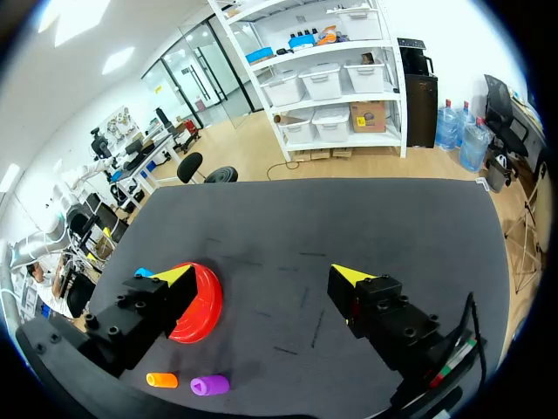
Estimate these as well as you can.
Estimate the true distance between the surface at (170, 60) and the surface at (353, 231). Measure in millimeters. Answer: 4909
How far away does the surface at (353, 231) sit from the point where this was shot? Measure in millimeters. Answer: 283
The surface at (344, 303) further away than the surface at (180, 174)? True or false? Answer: False
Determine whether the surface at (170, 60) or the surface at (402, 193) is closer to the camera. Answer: surface at (402, 193)
